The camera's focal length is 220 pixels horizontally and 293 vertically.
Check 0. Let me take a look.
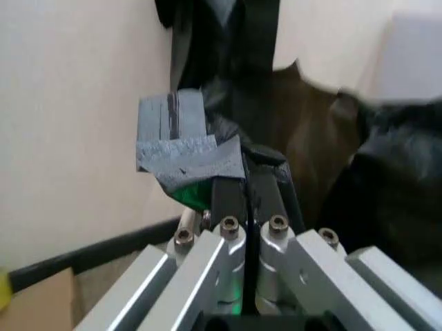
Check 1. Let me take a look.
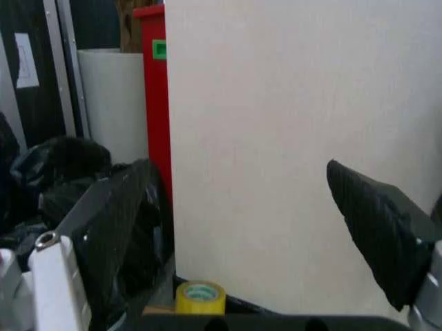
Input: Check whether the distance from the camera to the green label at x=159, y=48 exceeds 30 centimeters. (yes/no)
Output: yes
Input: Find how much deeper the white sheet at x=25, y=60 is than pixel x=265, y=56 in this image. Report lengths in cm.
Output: 19.1 centimeters
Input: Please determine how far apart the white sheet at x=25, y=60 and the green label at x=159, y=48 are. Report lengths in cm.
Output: 36.5 centimeters
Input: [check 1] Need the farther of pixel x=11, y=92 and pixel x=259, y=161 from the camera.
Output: pixel x=11, y=92
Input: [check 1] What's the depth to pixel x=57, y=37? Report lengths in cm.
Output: 66.2 centimeters
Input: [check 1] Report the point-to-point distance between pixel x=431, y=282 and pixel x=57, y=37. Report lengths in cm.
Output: 87.3 centimeters
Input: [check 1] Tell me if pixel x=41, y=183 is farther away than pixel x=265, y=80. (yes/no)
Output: yes
